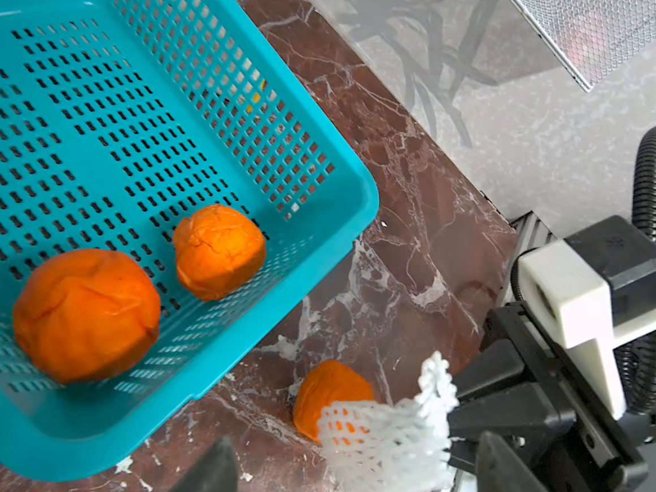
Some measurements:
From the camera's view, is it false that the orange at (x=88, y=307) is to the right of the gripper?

Yes

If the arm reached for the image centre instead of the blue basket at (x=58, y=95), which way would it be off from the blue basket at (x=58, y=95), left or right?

Right

